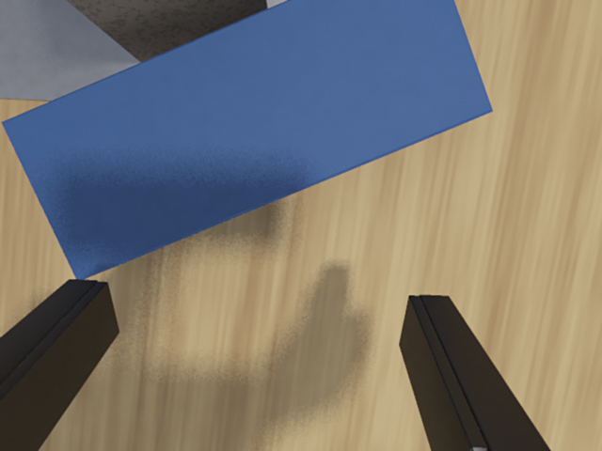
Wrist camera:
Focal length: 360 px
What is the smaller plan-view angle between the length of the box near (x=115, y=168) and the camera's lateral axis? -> Around 22°
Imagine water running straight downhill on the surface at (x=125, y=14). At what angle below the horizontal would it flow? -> Around 90°
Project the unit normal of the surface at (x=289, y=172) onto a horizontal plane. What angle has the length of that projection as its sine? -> Around 0°
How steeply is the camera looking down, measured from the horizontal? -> Around 85°
